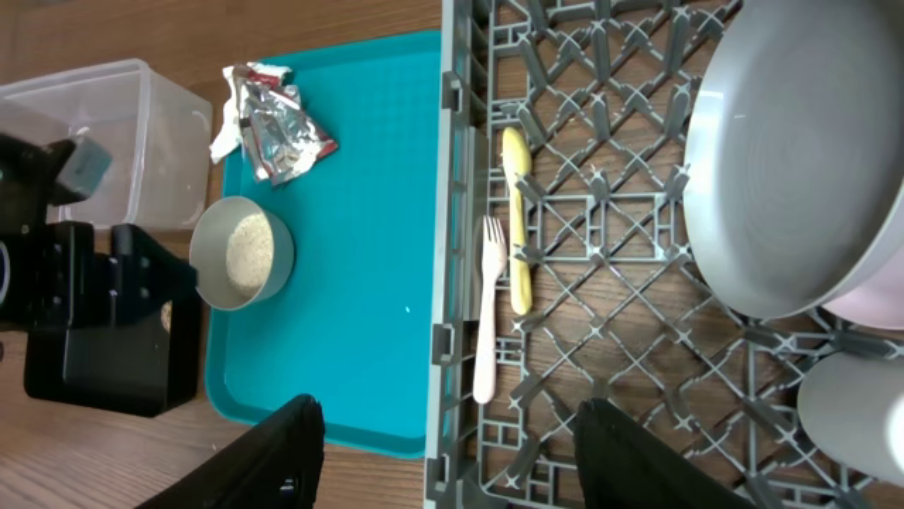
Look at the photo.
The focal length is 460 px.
| end effector tip to the white fork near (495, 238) distance (meters) | 0.300 |
| Euclidean distance to the yellow utensil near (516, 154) from fingertips (meters) | 0.317 |
